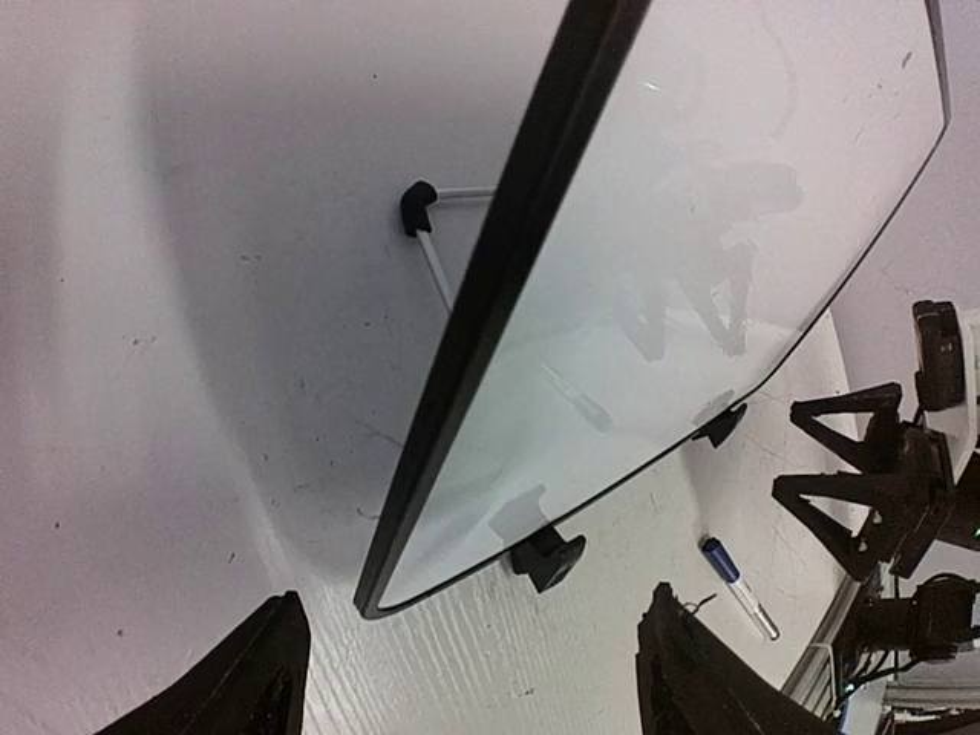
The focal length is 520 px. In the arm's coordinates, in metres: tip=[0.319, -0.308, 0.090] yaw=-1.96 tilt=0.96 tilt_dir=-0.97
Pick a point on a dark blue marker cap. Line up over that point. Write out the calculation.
Dark blue marker cap: at (712, 550)
Spot straight below the gripper: (320, 575)
Error right in the picture ≈ 0.237 m
Error up in the picture ≈ -0.006 m, ignoring height (the point only appears above the landing spot because of the viewpoint)
Picture right, in the arm's axes = (cos(yaw), sin(yaw)) = (cos(-1.96), sin(-1.96)) = (-0.379, -0.925)
Picture up, in the arm's axes = (-sin(yaw), cos(yaw)) = (0.925, -0.379)
Move = error right × picture right + error up × picture up = 0.237 × (-0.379, -0.925) + (-0.006) × (0.925, -0.379) = (-0.095, -0.217) m
New position = tip + move = (0.319, -0.308) + (-0.095, -0.217) = (0.224, -0.525) m
Distance to move = √((-0.095)² + (-0.217)²) = 0.237 m
Lined up before moving (within 0.02 m)? 0.237 ≥ 0.02, so no
